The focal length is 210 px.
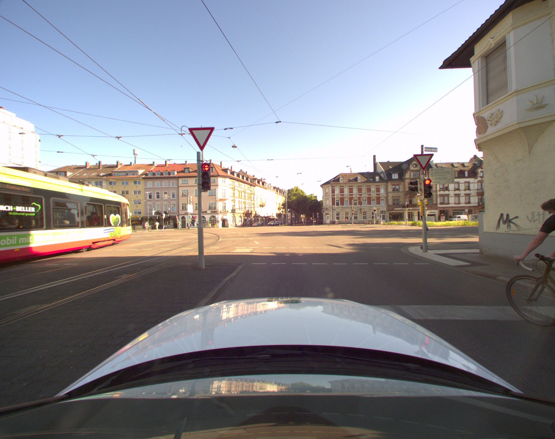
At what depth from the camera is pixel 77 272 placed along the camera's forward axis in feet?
19.5

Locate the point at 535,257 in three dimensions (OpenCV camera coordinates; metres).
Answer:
(3.57, 0.54, 2.92)

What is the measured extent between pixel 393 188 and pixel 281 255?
5852 centimetres

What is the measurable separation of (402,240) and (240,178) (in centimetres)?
6205

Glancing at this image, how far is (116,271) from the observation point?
6.08 m

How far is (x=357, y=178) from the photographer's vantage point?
58.0m

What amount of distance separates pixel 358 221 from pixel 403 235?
42.3 metres

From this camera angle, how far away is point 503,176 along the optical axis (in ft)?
22.6

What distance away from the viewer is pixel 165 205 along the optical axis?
5847 centimetres

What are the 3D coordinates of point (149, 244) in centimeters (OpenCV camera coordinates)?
(-847, 167, 1330)

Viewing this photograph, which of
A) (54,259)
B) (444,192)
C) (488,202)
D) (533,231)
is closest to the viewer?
(533,231)

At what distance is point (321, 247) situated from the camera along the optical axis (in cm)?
1089

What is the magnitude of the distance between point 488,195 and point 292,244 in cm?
859

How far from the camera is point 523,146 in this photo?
243 inches

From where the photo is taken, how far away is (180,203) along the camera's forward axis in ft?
191

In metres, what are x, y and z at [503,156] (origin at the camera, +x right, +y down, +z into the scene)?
(7.29, -1.99, 6.83)

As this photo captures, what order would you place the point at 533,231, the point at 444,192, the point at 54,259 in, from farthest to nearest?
the point at 444,192 → the point at 54,259 → the point at 533,231

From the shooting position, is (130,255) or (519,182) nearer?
(519,182)

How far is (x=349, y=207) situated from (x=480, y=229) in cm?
5091

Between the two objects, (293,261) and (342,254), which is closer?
(293,261)

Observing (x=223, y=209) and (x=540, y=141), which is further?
(x=223, y=209)

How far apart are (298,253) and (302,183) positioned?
51.9ft

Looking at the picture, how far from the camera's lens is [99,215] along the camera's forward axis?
47.2 ft
